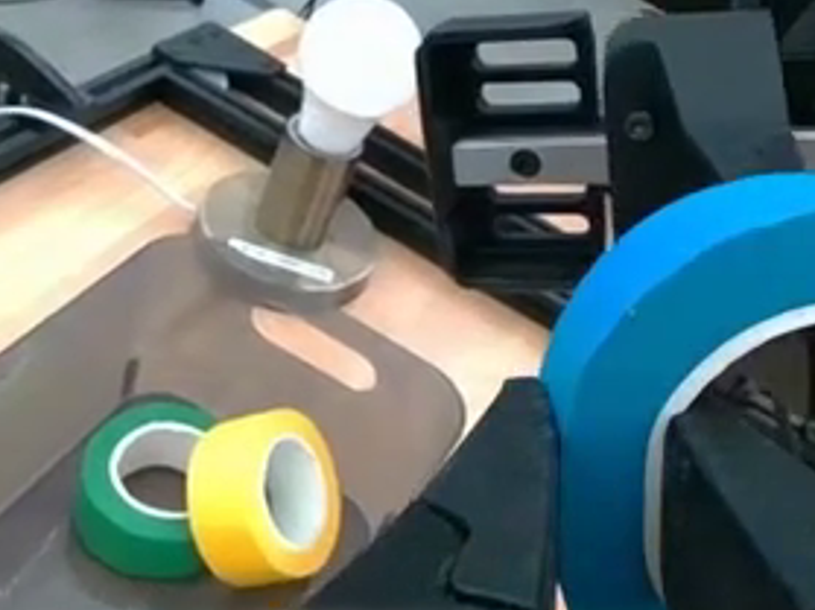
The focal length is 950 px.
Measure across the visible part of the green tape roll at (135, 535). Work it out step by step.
Physical span ≈ 6.8 cm
Opposite edges: (135, 577), (150, 397)
Span in pixels = sqrt((150 - 135)^2 + (577 - 397)^2) = 181 px
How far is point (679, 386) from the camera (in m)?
0.10
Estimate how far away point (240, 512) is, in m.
0.32
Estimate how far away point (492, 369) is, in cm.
49.7
